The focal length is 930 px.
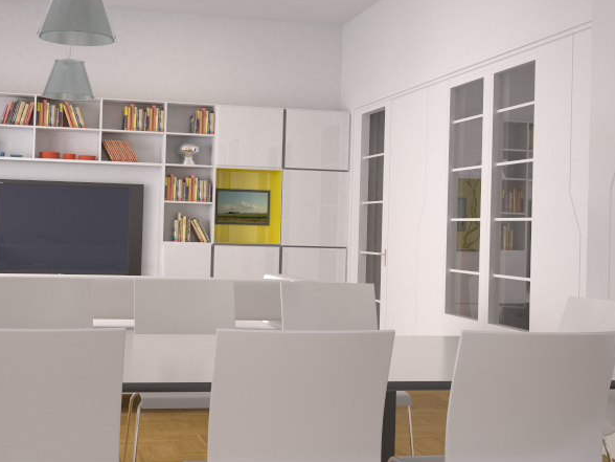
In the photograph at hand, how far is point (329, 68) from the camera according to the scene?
10471 millimetres

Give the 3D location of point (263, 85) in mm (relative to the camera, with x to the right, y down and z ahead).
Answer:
(-494, -1615, 10260)

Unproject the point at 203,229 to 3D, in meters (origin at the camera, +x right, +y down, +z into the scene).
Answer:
(-1.10, -0.01, 9.79)

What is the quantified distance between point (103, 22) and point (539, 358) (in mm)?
3525

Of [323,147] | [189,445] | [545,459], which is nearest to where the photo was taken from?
[545,459]

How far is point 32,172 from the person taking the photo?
9.51 m

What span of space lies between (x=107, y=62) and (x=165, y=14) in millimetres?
836

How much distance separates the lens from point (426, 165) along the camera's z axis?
812 cm

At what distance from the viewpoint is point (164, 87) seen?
32.7ft

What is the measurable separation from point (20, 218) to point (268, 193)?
2.67 meters

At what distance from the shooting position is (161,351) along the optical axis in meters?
3.37

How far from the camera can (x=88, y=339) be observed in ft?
7.28

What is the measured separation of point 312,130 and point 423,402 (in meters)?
4.20

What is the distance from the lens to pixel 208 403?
3.86 m

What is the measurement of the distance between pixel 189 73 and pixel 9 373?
8.14 meters

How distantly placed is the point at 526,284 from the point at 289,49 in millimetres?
4824

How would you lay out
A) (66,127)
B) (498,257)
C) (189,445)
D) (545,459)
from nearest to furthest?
1. (545,459)
2. (189,445)
3. (498,257)
4. (66,127)

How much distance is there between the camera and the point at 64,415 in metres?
2.26

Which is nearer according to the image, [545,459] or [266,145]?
[545,459]

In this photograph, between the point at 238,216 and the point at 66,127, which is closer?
the point at 66,127

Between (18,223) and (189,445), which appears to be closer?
(189,445)

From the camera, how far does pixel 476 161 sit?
287 inches

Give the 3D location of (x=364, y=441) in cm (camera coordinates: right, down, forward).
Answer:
(15, 56, 250)
